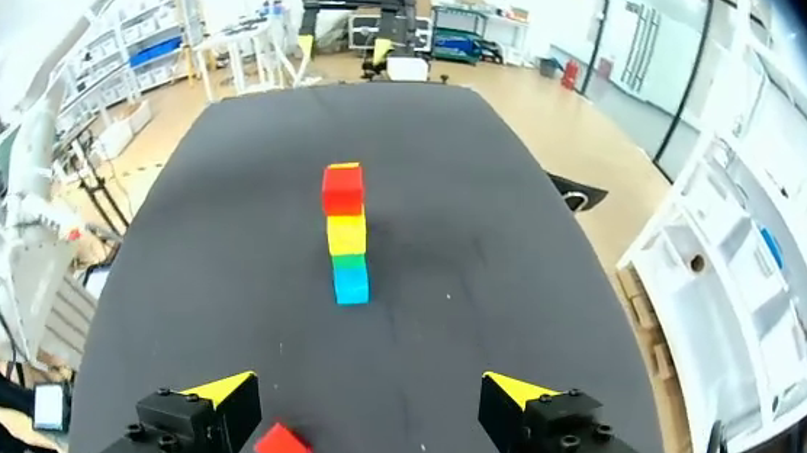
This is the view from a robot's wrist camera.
A grasp on the top red cube @ (344, 189) requires a jaw opening of about 3.0 cm.
For the yellow cube @ (347, 235) versus the small red cube @ (279, 447), closer to the camera is the small red cube.
From the lens, the top red cube @ (344, 189) is about 22.2 cm away.
